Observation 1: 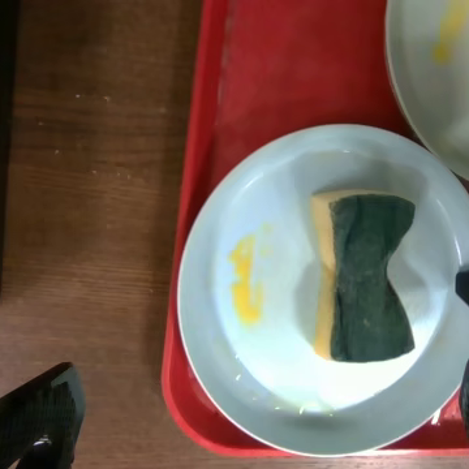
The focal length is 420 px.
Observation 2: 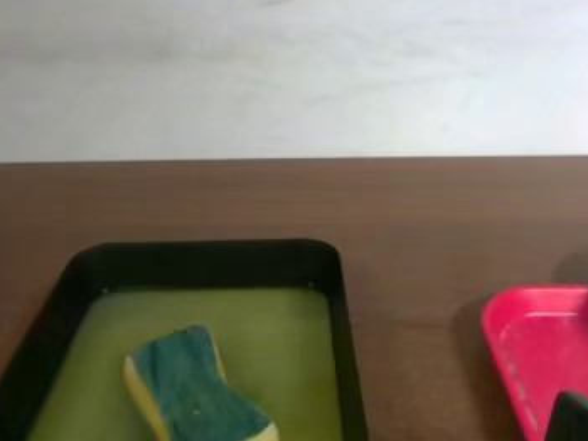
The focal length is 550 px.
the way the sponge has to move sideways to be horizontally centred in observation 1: left.
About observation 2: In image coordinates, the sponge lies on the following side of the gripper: left.
